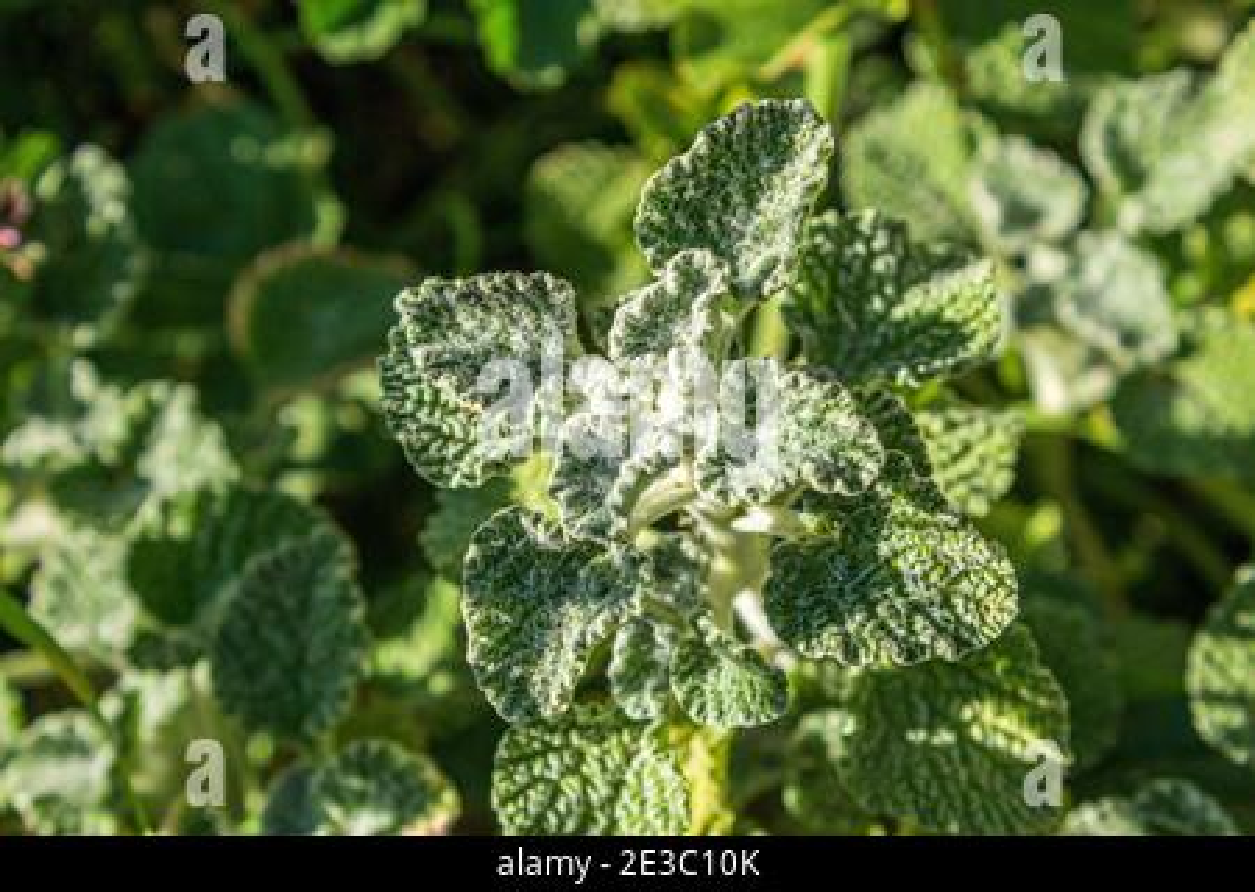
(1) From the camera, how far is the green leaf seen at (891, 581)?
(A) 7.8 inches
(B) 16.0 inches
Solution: B
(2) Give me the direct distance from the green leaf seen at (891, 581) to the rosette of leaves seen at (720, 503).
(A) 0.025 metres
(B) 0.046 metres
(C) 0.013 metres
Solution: A
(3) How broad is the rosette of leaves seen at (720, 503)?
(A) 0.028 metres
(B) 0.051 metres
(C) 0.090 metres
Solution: C
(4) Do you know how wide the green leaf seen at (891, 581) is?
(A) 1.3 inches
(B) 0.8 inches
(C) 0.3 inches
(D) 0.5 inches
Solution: A
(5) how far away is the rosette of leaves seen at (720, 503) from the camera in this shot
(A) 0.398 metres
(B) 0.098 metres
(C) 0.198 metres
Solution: A
